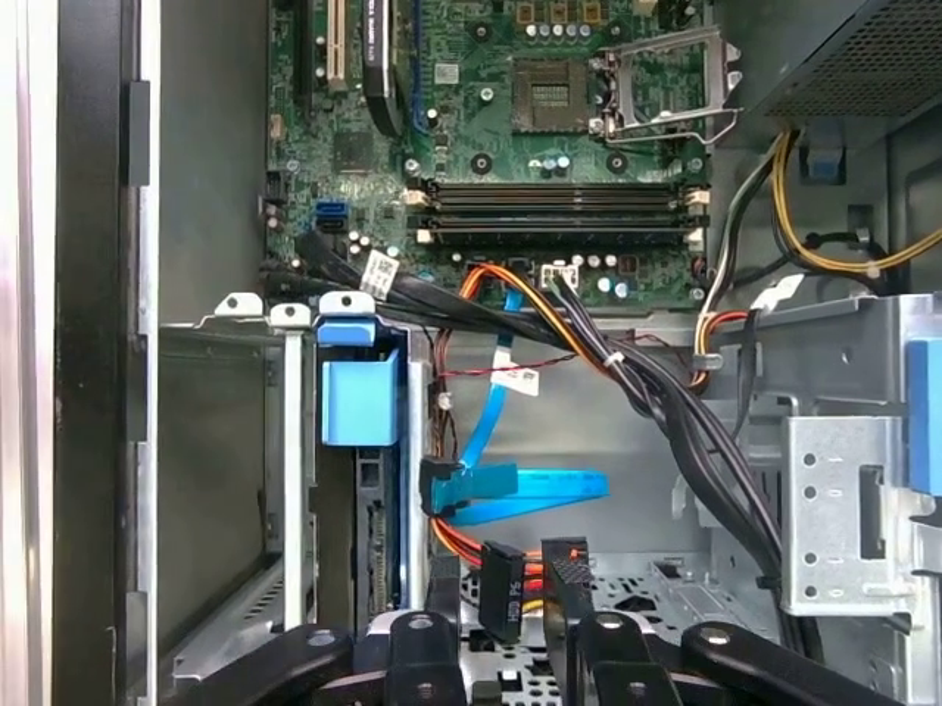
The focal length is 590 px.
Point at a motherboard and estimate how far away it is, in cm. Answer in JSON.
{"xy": [433, 124], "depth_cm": 32.3}
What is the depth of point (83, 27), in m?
0.168
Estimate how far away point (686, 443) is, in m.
0.228
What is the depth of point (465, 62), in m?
0.328
